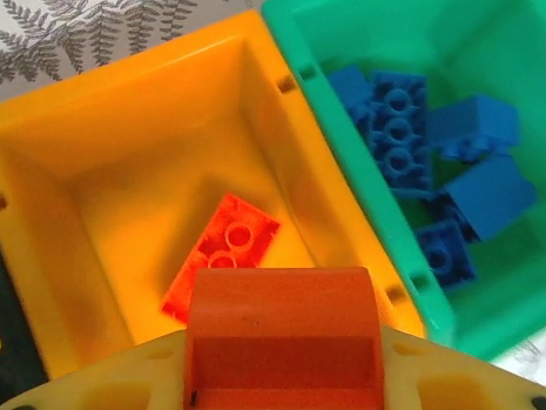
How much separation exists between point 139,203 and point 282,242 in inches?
3.02

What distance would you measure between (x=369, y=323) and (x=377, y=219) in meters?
0.095

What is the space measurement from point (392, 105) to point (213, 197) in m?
0.107

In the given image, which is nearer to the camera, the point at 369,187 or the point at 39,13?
the point at 369,187

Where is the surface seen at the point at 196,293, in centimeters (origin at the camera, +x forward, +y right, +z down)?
(8.2, -1.3, 1.6)

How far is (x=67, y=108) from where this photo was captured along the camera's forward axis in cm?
16.7

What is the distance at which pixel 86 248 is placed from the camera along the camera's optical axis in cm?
21.6

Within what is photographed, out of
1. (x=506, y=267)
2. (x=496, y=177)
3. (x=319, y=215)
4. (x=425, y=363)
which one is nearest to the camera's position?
(x=425, y=363)

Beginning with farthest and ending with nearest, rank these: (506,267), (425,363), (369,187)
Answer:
(506,267) → (369,187) → (425,363)

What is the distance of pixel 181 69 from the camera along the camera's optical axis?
17.8 cm

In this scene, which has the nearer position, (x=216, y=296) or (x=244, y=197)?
(x=216, y=296)

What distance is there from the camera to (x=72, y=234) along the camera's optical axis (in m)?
0.204

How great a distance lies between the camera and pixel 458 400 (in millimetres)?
73

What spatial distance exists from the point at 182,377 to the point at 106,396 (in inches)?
0.48

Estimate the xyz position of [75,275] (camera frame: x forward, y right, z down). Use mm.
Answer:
(185, -80, 28)

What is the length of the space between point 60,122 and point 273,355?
0.457 ft

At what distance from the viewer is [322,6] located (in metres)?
0.183

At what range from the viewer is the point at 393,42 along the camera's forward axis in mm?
256

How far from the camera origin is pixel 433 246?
224 millimetres

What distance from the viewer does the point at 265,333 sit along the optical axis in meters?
0.076

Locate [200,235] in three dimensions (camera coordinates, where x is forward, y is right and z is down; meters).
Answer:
(0.236, -0.037, 0.016)

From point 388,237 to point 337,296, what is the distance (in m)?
0.092
